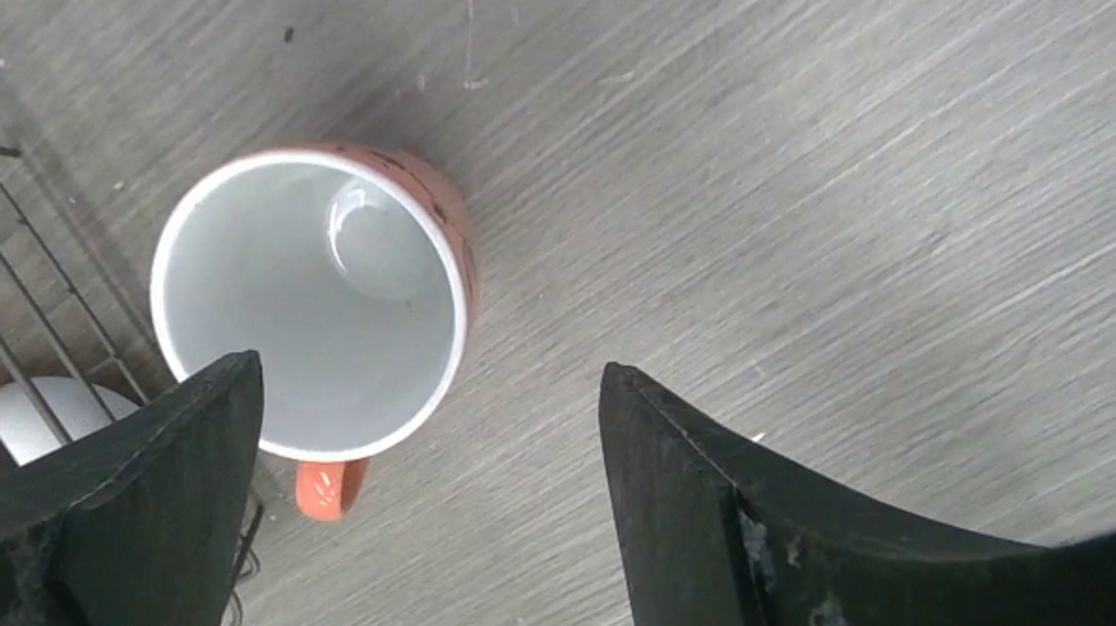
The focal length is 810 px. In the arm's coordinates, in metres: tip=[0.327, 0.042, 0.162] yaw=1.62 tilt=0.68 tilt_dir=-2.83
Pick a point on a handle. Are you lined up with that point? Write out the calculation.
Handle: at (329, 484)
Going straight down, the gripper lands at: (470, 316)
Offset right in the image ≈ -0.045 m
Offset up in the image ≈ -0.060 m
Image right, in the arm's axes = (cos(yaw), sin(yaw)) = (cos(1.62), sin(1.62)) = (-0.049, 0.999)
Image up, in the arm's axes = (-sin(yaw), cos(yaw)) = (-0.999, -0.049)
Move = offset right × image right + offset up × image up = -0.045 × (-0.049, 0.999) + (-0.060) × (-0.999, -0.049) = (0.062, -0.042) m
Target = tip + move = (0.327, 0.042) + (0.062, -0.042) = (0.389, 0.000) m
Length of the move = √(0.062² + (-0.042)²) = 0.075 m
Lined up (within 0.02 m)? 0.075 ≥ 0.02, so no
